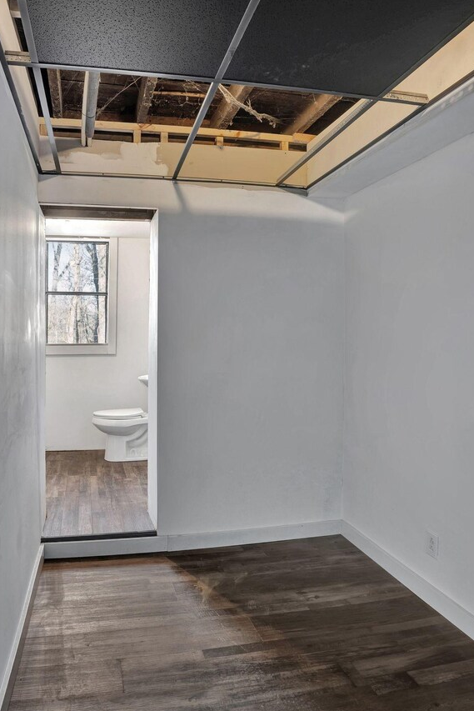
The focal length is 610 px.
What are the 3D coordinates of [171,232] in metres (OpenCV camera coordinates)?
(-0.41, -0.76, 3.75)

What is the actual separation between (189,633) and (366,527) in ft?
4.78

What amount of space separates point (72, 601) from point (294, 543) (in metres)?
1.47

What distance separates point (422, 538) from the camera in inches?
123

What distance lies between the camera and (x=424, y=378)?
3.13 metres

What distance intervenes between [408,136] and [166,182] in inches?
61.0

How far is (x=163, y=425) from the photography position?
377 cm

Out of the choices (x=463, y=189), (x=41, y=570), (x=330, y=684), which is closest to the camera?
(x=330, y=684)

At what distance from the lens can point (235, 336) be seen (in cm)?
387

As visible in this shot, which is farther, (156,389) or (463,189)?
(156,389)

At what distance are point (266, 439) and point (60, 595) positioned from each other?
1.53m

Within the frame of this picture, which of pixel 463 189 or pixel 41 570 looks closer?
pixel 463 189

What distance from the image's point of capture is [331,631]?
280 cm

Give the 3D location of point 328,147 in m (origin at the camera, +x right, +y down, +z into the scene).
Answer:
(0.56, -1.28, 3.70)

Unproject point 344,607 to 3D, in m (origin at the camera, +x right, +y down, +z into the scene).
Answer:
(0.54, 1.26, 3.04)

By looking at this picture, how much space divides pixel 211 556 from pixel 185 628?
0.88 meters

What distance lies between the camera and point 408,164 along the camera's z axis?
327 cm

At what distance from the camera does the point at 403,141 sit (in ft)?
9.47

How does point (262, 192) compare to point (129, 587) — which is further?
point (262, 192)

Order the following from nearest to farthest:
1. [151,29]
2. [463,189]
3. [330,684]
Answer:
1. [151,29]
2. [330,684]
3. [463,189]

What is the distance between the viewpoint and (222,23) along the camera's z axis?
76.3 inches

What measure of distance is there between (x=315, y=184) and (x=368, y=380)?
1274 mm

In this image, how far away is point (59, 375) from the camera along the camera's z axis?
6215 millimetres
